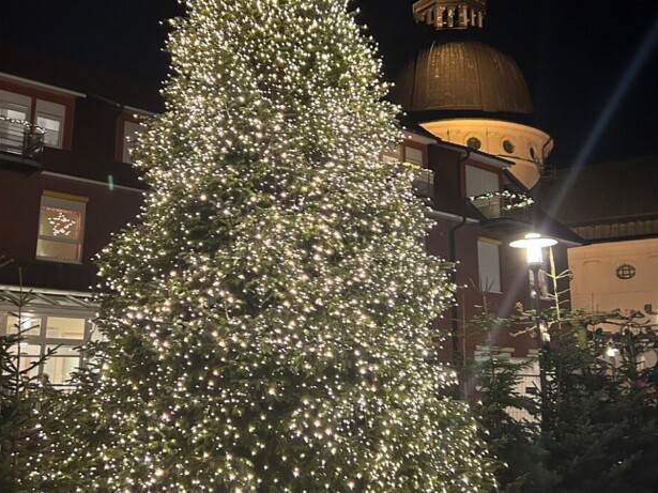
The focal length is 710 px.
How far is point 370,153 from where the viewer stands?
9.25 meters

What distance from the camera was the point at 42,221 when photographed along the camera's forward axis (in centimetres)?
1744

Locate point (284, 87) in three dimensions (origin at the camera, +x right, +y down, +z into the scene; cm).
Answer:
(-59, -210, 932)

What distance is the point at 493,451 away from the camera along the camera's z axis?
36.6 ft

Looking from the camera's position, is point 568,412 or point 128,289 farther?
point 568,412

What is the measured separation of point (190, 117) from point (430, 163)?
16.9m

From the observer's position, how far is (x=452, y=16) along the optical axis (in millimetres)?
54366

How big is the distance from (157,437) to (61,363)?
10772 millimetres

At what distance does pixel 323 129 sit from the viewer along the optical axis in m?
8.76

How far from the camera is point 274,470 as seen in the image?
24.5 ft

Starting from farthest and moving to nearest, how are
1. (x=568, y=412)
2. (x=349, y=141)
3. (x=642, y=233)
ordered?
(x=642, y=233) > (x=568, y=412) > (x=349, y=141)

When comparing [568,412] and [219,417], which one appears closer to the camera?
[219,417]

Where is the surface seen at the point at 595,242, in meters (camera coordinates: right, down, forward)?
(18.20, -0.29, 48.39)

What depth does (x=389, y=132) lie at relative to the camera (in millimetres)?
9502

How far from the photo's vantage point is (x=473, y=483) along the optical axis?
8.57 m

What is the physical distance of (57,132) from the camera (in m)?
18.0

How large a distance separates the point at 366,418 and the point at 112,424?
2.74 meters

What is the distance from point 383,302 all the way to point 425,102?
42.0 m

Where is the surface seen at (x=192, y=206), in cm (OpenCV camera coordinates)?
(-164, -47, 845)

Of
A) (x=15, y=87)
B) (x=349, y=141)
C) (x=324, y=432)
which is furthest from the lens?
(x=15, y=87)

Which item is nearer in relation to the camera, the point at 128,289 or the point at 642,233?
the point at 128,289

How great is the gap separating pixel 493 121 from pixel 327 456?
135 ft

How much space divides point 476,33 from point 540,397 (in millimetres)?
45214
